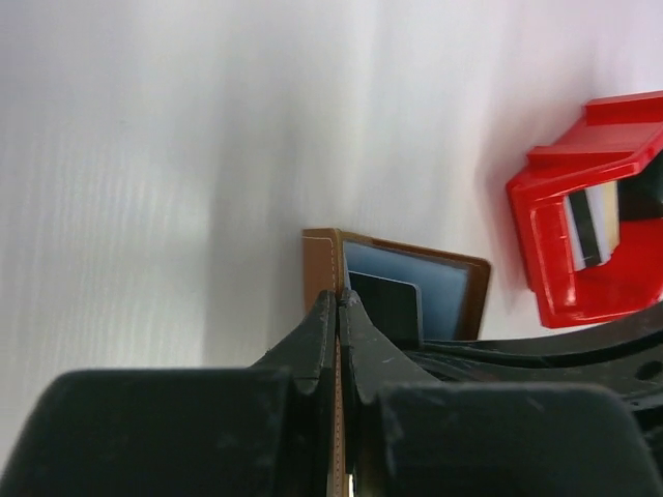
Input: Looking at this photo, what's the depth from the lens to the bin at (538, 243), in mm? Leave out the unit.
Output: 269
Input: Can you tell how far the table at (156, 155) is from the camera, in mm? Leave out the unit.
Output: 158
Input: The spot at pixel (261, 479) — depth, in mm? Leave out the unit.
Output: 29
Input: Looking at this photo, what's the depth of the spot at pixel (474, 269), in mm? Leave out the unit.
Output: 191
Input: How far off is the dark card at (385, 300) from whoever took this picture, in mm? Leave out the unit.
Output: 180
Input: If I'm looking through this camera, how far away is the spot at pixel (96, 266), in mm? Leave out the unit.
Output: 152
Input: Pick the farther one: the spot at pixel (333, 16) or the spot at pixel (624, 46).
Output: spot at pixel (624, 46)
